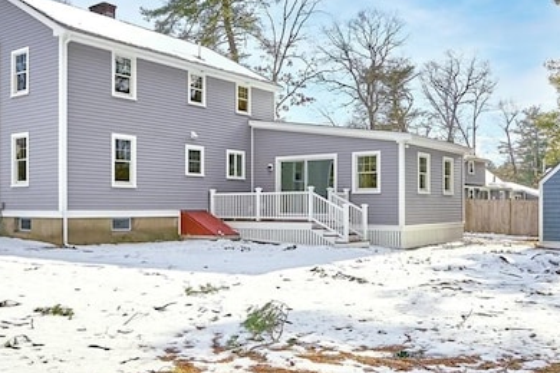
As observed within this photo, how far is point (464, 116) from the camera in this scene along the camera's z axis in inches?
1532

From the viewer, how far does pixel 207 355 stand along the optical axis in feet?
16.9

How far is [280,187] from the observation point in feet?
62.4

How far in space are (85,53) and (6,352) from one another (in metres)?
10.9

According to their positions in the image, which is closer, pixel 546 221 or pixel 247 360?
pixel 247 360

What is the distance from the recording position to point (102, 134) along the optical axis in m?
14.7

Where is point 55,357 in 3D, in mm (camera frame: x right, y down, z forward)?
(-1925, 1458, 4899)

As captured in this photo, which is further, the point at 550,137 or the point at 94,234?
the point at 550,137

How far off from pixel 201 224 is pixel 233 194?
4.86 ft

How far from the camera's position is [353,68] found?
108 ft

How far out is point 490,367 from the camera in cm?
481

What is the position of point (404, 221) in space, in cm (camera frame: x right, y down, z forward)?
(361, 100, 1656)

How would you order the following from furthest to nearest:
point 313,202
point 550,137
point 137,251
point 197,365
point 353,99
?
point 353,99
point 550,137
point 313,202
point 137,251
point 197,365

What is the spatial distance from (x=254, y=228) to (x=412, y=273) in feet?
23.3

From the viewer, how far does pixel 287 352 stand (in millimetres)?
5244

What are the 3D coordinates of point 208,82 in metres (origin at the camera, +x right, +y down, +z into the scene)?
(-2.32, -3.40, 18.09)

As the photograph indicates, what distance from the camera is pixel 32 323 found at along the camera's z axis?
6.05 m

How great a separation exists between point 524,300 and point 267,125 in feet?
40.8

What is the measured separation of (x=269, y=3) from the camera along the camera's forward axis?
29.4 m

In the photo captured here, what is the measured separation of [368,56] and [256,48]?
7128mm

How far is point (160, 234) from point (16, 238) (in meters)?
3.75

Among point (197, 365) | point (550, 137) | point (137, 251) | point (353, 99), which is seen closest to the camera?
point (197, 365)

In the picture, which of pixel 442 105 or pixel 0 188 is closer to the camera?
pixel 0 188
